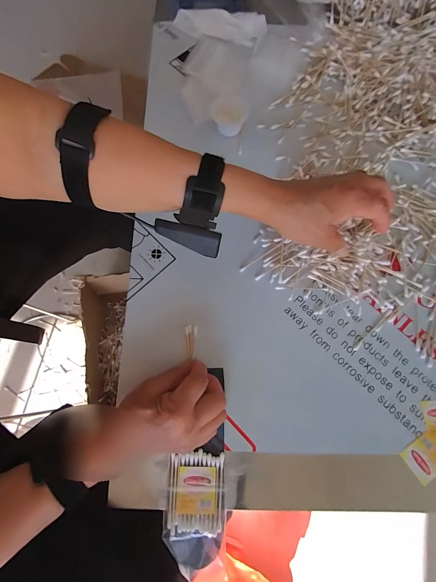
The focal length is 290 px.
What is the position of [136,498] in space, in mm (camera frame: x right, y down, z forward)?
(-89, 225, 309)

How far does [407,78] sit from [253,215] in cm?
38.6

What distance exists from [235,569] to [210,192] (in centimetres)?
77.2

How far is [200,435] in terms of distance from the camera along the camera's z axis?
299 millimetres

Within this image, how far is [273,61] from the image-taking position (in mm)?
467

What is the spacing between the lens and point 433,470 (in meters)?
0.320

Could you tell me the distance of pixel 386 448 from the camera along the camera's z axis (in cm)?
32.6

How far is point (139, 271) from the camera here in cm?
37.9

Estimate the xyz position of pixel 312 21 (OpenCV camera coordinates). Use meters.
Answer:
(0.159, -0.456, 0.499)

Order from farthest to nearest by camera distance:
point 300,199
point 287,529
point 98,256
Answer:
1. point 98,256
2. point 287,529
3. point 300,199

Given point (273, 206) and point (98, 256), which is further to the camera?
point (98, 256)

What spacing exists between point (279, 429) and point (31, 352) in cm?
73.4

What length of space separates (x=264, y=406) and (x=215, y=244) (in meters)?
0.199

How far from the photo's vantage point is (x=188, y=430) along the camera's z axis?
281 mm

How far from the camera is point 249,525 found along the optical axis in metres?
0.677

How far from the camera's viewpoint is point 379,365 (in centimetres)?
35.2

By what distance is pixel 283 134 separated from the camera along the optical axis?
1.453 feet

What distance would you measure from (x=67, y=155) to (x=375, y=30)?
0.557 m

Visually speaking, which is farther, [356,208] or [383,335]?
[383,335]

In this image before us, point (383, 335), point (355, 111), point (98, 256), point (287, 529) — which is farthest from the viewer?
point (98, 256)

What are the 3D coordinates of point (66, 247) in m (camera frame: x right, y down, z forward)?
(-0.214, -0.061, 0.406)

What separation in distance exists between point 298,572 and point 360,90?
97.7cm

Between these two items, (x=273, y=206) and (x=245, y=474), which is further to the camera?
(x=245, y=474)
